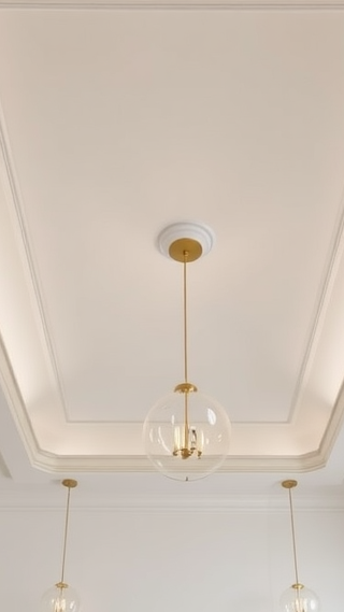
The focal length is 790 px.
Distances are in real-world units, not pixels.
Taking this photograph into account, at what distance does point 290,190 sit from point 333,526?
359 cm

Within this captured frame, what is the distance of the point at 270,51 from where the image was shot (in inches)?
117

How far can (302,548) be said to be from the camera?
6.15 metres

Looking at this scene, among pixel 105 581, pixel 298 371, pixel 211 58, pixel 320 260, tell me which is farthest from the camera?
pixel 105 581

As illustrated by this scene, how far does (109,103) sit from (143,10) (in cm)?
45

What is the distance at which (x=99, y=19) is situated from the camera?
9.37 feet

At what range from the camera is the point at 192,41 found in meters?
2.93

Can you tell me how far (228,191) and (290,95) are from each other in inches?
23.4

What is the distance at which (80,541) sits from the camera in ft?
20.2

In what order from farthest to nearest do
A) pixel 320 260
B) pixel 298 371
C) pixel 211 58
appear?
pixel 298 371 > pixel 320 260 > pixel 211 58

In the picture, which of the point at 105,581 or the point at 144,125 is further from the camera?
the point at 105,581

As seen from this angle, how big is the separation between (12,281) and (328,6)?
2.08 meters

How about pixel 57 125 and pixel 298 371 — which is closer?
pixel 57 125

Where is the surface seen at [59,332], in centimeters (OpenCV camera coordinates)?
(-65, 16, 458)

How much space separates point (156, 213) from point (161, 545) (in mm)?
3358

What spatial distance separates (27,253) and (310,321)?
1.64 metres

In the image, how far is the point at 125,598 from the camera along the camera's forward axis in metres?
5.93

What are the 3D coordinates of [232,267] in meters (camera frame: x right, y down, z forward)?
(0.31, -0.19, 4.07)

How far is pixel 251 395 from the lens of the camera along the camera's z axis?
17.5 ft

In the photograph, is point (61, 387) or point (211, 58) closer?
point (211, 58)

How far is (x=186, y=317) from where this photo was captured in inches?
173

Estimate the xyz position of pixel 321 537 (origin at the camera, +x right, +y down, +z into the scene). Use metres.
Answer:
(1.21, 1.86, 6.19)

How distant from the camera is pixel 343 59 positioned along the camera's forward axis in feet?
9.75
